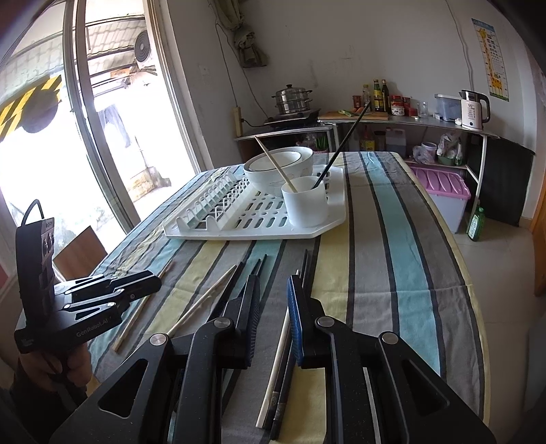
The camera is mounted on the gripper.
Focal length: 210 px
<question>In camera terms, the target is the white cup at (306, 205): what left/right, up/down and forward/back move should the pale chopstick at (226, 275) make to get there?</question>
<answer>11.5 centimeters to the right, 10.0 centimeters up, 1.3 centimeters forward.</answer>
<question>Is the white cup narrower than 4 centimeters or not? (Y/N)</question>
<answer>N.</answer>
